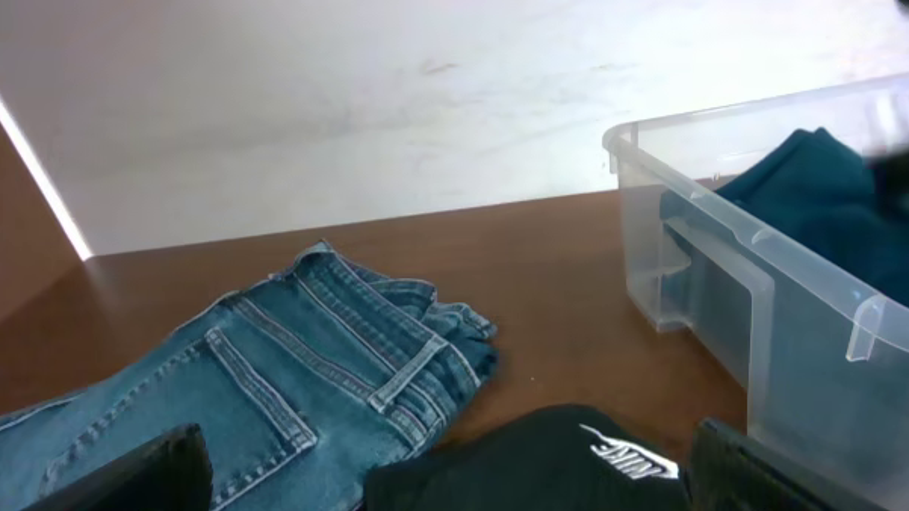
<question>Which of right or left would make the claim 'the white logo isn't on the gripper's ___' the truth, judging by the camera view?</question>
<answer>Left</answer>
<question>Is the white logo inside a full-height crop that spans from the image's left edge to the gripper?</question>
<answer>No</answer>
